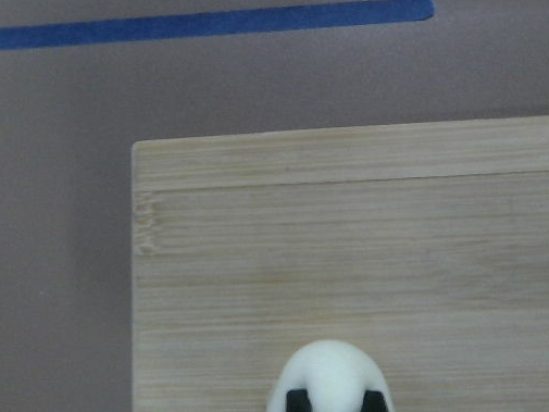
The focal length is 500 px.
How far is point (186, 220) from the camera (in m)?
0.183
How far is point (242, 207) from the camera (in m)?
0.181
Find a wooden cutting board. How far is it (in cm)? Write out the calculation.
Location: (466, 251)
Endpoints: (385, 126), (385, 374)
Apparent span = 374 − 126 = 248 px
Actual span ≈ 8.5 cm
Distance from the camera = focal length × actual span / apparent span = 500 × 8.5 / 248 = 17.1 cm
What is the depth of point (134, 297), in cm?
18.1
